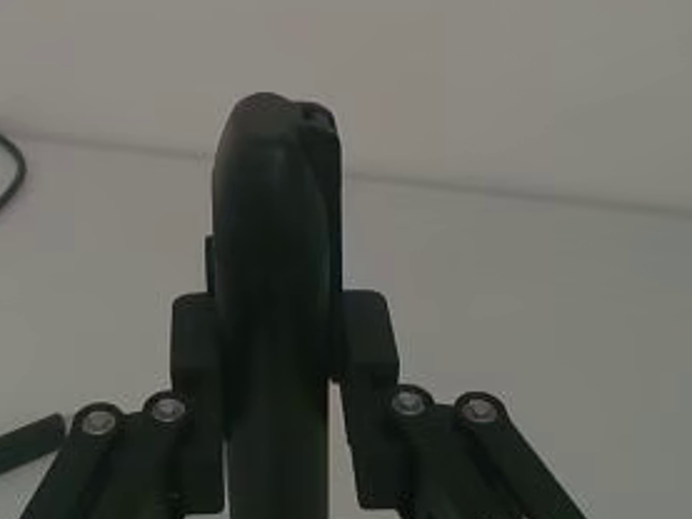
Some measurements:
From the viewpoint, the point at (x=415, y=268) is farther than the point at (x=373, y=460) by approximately 14.6 inches.
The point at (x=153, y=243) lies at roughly 20.6 inches from the camera.
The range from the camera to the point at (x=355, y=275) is 20.1 inches.
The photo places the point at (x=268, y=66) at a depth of 22.3 inches.
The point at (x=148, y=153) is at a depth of 23.5 inches.
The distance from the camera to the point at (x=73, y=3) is 21.8 inches.
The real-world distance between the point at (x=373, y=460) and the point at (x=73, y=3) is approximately 18.4 inches.
